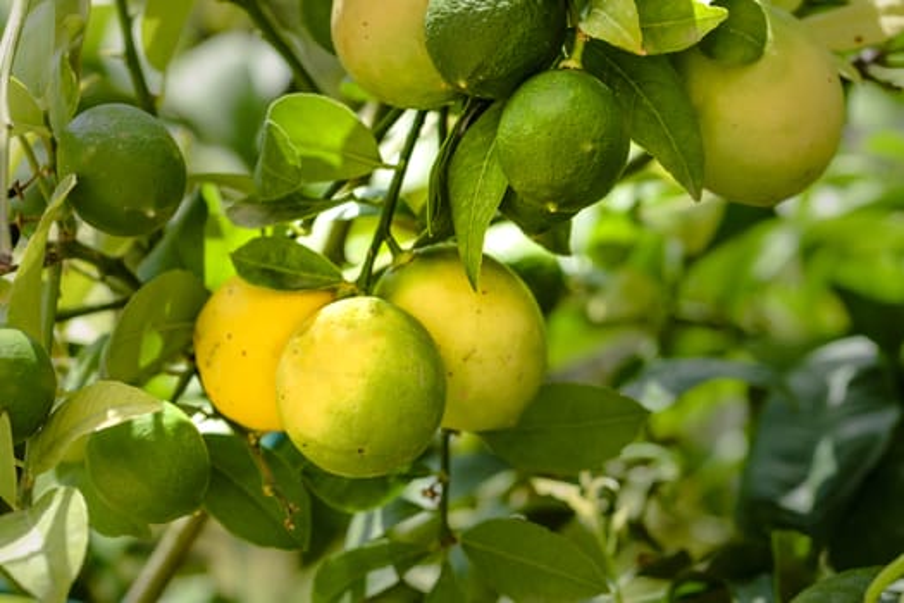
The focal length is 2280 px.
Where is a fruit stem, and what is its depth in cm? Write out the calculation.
Location: (390, 205)
Edges: (362, 290), (421, 111)
Size in the image = √((421 − 362)² + (290 − 111)²) = 188 px
True size ≈ 7.0 cm
Depth = focal length × true size / size in the image = 2280 × 7.0 / 188 = 84.9 cm
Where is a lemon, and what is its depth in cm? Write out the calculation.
Location: (767, 116)
Edges: (743, 202), (794, 18)
Size in the image = √((794 − 743)² + (202 − 18)²) = 191 px
True size ≈ 6.8 cm
Depth = focal length × true size / size in the image = 2280 × 6.8 / 191 = 81.2 cm
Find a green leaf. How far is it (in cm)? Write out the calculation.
Location: (818, 440)
Edges: (761, 529), (873, 345)
Size in the image = √((873 − 761)² + (529 − 345)²) = 215 px
True size ≈ 10.8 cm
Depth = focal length × true size / size in the image = 2280 × 10.8 / 215 = 114.5 cm
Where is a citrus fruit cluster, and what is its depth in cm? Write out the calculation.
Location: (374, 359)
Edges: (198, 372), (543, 345)
Size in the image = √((543 − 198)² + (372 − 345)²) = 346 px
True size ≈ 12.5 cm
Depth = focal length × true size / size in the image = 2280 × 12.5 / 346 = 82.4 cm
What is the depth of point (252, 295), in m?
0.86
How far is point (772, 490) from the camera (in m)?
1.10
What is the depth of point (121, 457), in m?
0.82
